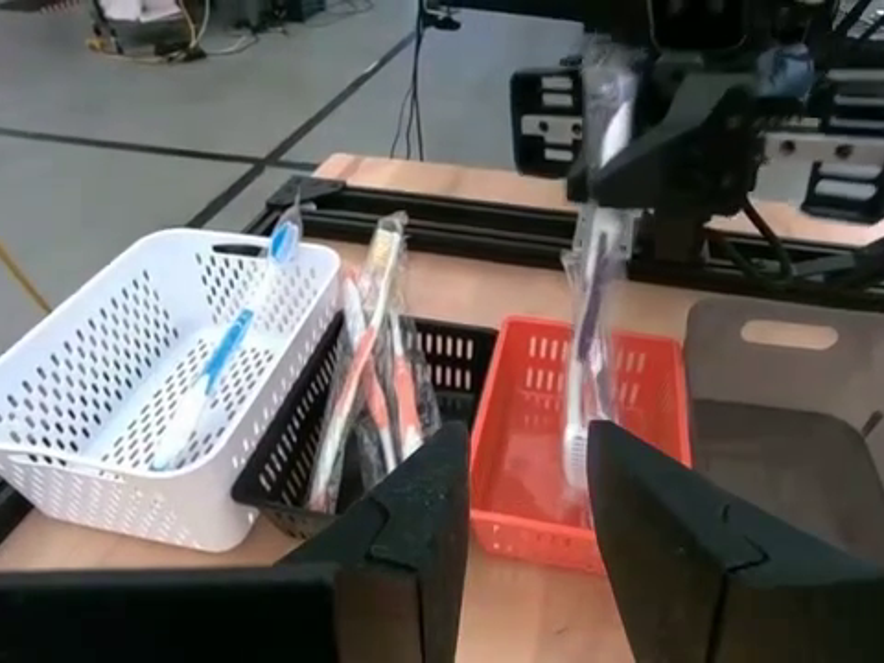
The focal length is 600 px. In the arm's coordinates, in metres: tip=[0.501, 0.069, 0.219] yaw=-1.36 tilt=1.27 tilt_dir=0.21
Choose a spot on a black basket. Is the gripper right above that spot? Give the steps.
Black basket: at (308, 433)
Where the gripper would land: below the image
Gap right in the image ≈ -0.106 m
Gap up in the image ≈ 0.171 m
Image right, in the arm's axes = (cos(yaw), sin(yaw)) = (cos(-1.36), sin(-1.36)) = (0.209, -0.978)
Image up, in the arm's axes = (-sin(yaw), cos(yaw)) = (0.978, 0.209)
Move = gap right × image right + gap up × image up = -0.106 × (0.209, -0.978) + 0.171 × (0.978, 0.209) = (0.145, 0.139) m
Target = tip + move = (0.501, 0.069) + (0.145, 0.139) = (0.646, 0.208) m
Length of the move = √(0.145² + 0.139²) = 0.201 m
Lined up (within 0.02 m)? 0.201 ≥ 0.02, so no
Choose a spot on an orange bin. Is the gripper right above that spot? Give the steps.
Orange bin: at (518, 459)
Where the gripper would land: below the image
Gap right in the image ≈ 0.021 m
Gap up in the image ≈ 0.174 m
Image right, in the arm's axes = (cos(yaw), sin(yaw)) = (cos(-1.36), sin(-1.36)) = (0.209, -0.978)
Image up, in the arm's axes = (-sin(yaw), cos(yaw)) = (0.978, 0.209)
Move = gap right × image right + gap up × image up = 0.021 × (0.209, -0.978) + 0.174 × (0.978, 0.209) = (0.175, 0.016) m
Target = tip + move = (0.501, 0.069) + (0.175, 0.016) = (0.676, 0.085) m
Length of the move = √(0.175² + 0.016²) = 0.176 m
Lined up (within 0.02 m)? 0.176 ≥ 0.02, so no
